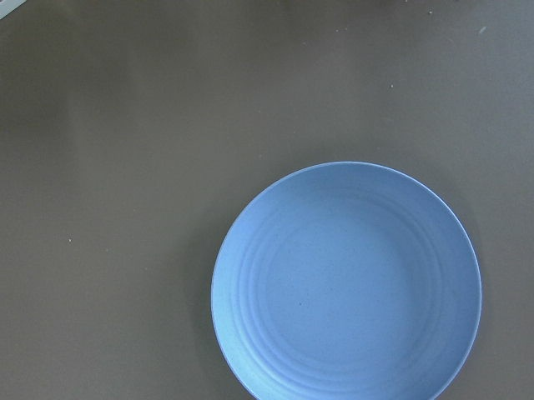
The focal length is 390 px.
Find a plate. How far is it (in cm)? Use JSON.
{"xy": [347, 287], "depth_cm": 34.6}
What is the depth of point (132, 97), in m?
0.35
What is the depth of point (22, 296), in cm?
34.6
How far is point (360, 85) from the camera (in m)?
0.35
